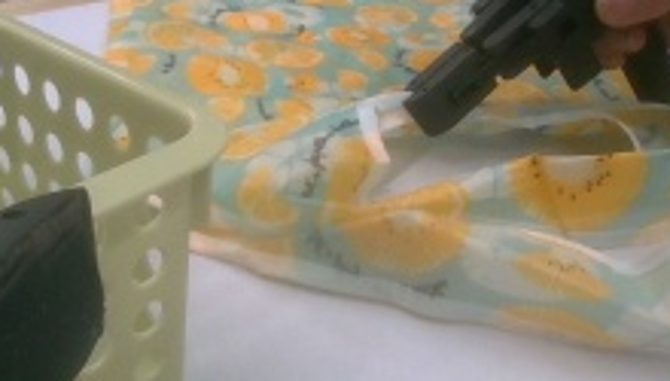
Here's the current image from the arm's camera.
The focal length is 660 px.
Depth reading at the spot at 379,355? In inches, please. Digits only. 8.2
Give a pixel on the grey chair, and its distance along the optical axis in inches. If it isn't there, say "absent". absent
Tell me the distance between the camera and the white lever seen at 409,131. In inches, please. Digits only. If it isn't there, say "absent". absent
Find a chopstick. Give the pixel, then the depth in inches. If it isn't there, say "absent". absent
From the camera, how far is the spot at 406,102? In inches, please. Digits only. 11.8
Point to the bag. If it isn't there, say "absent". 543,205
